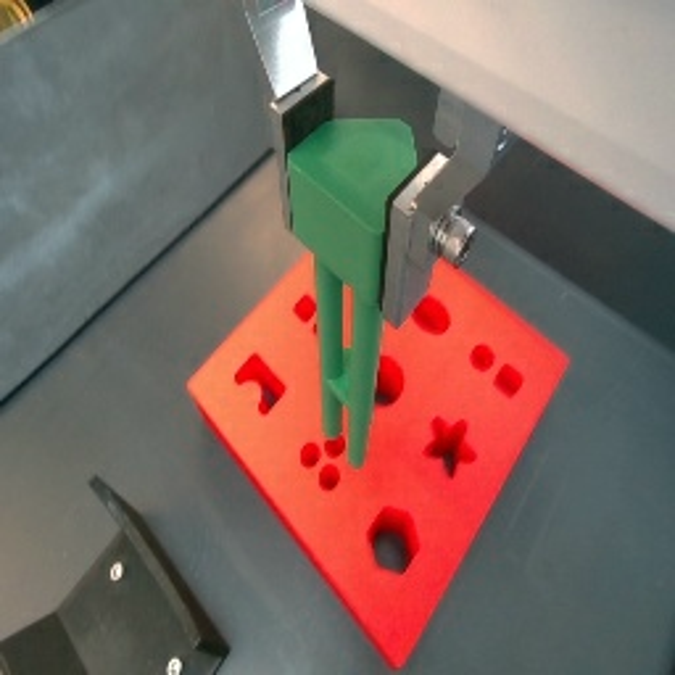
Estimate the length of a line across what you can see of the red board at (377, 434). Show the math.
Physical span ~ 23.0 cm
Opposite edges: (290, 526), (503, 303)
Span in the image = sqrt((503 - 290)**2 + (526 - 303)**2) = 308 px
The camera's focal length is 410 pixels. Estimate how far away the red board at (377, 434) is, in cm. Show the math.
Depth = focal length * physical span / span in the image = 410 * 23.0 / 308 = 30.6 cm
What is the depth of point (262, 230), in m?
0.48
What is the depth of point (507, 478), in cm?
34.9
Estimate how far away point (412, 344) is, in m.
0.35
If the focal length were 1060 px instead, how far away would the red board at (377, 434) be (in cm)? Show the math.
Depth = focal length * physical span / span in the image = 1060 * 23.0 / 308 = 79.2 cm
